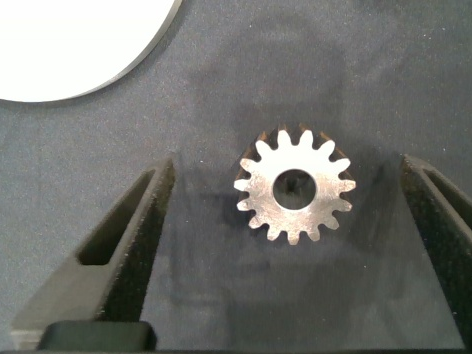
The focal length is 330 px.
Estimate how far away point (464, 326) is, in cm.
8.5
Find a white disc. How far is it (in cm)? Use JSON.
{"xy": [33, 50], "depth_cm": 12.3}
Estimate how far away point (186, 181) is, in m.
0.140
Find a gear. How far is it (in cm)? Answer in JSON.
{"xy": [290, 164], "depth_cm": 11.6}
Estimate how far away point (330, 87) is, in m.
0.125
